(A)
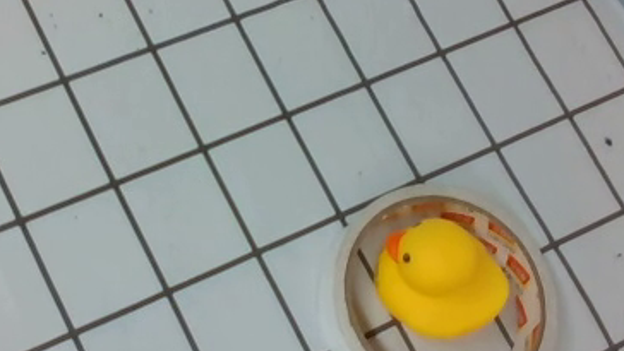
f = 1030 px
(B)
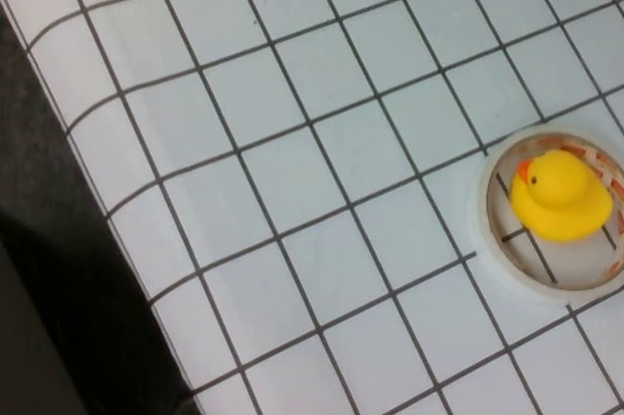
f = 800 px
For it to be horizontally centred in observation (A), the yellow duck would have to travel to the left.
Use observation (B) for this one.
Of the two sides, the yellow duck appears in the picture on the right.
